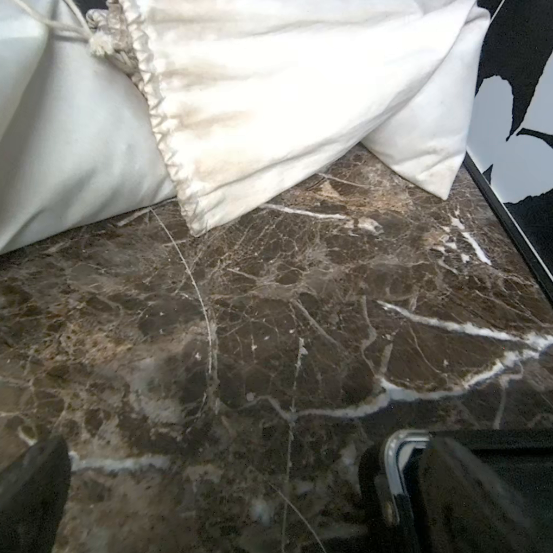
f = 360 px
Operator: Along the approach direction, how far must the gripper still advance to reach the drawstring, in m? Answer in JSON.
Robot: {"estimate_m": 0.129}
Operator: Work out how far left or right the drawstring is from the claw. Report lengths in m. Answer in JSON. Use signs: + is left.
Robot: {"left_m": 0.068}
